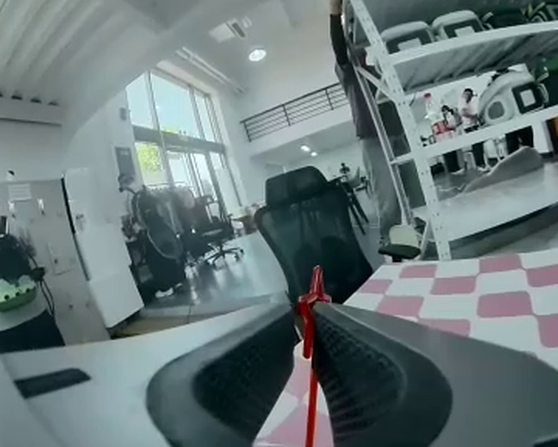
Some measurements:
Where along the depth axis is the spot at (117,221), counting from the camera?
Answer:
2.79 meters
depth of the spot at (157,120)
Answer:
4.45 meters
depth check: the spot at (242,291) beyond the spot at (351,0)?
Answer:
yes
Which is at a greater distance from the camera, the spot at (391,0) or the spot at (189,312)?
Answer:
the spot at (189,312)
Depth to the spot at (436,10), please.
Answer:
0.88 meters
Next, the distance between the spot at (391,0) and the spot at (189,312).
Answer:
2.85 meters
If I drew a straight line from the spot at (117,221) to the spot at (157,120), how long would it be?
Answer:
2.77 meters
